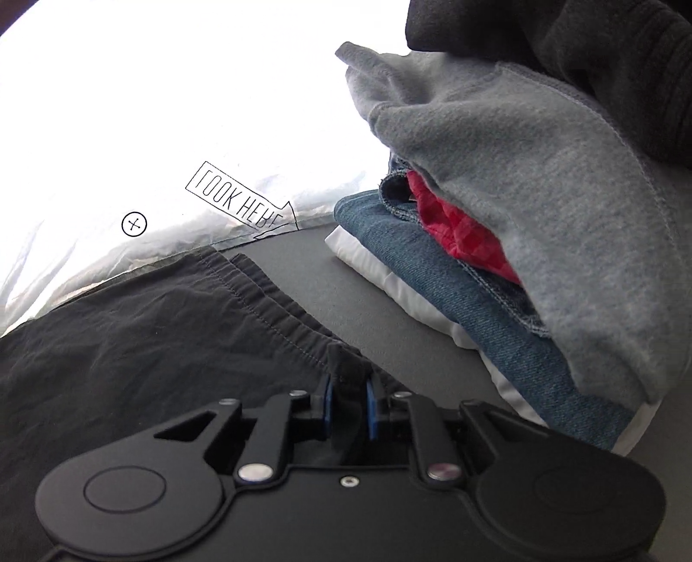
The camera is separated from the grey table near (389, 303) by 26.3 cm.
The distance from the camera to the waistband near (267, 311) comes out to 22.0 cm.
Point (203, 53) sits 20.8 cm from the camera.
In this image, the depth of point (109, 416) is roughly 13.4 cm.
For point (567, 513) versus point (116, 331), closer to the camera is point (567, 513).
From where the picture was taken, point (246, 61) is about 23.8 cm away.
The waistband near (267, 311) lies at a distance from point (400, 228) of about 10.6 cm.
